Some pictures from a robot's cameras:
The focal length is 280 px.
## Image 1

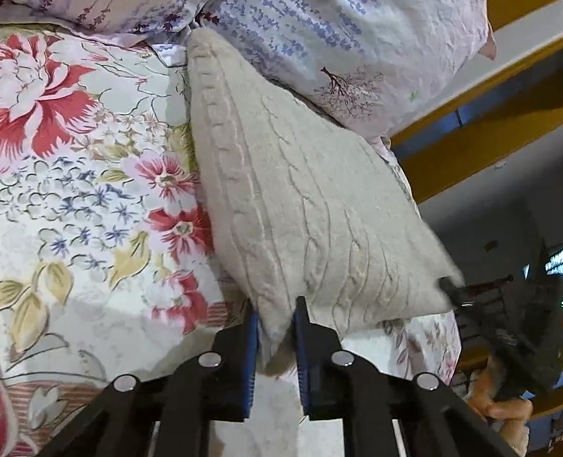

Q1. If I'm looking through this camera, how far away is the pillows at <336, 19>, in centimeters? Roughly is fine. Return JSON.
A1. {"estimate_cm": 23}

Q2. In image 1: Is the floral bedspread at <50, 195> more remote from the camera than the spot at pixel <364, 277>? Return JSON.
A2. {"estimate": false}

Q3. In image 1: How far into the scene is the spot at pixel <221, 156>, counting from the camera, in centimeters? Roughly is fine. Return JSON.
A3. {"estimate_cm": 13}

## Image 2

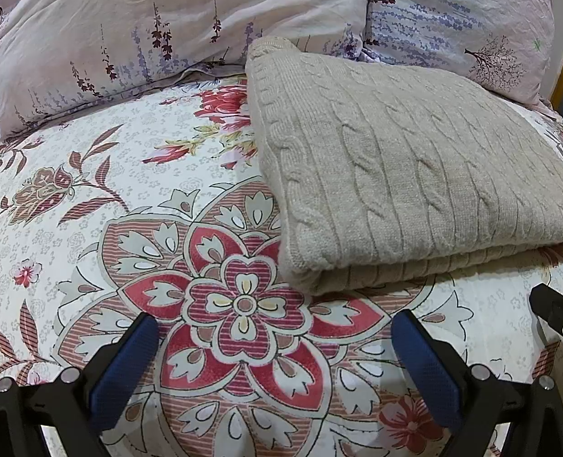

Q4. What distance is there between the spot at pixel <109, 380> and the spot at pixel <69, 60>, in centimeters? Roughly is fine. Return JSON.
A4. {"estimate_cm": 30}

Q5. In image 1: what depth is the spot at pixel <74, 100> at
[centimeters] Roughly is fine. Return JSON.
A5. {"estimate_cm": 11}

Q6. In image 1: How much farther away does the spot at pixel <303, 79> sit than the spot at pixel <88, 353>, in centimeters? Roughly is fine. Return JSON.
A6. {"estimate_cm": 22}

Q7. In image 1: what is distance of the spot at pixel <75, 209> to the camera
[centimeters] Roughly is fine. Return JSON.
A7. {"estimate_cm": 10}

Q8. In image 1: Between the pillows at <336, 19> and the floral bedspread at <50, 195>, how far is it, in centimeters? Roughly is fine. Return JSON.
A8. {"estimate_cm": 30}

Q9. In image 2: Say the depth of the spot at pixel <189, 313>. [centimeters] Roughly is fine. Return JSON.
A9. {"estimate_cm": 11}

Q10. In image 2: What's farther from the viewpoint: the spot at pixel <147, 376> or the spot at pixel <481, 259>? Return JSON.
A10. {"estimate": "spot at pixel <481, 259>"}

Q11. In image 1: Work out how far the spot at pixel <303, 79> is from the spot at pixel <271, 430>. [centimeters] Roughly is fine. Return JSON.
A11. {"estimate_cm": 34}

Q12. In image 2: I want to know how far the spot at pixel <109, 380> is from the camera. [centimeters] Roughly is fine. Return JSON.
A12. {"estimate_cm": 6}

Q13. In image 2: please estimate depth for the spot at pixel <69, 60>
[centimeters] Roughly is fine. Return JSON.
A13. {"estimate_cm": 18}

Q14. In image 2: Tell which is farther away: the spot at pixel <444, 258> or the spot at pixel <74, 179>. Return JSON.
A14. {"estimate": "spot at pixel <74, 179>"}

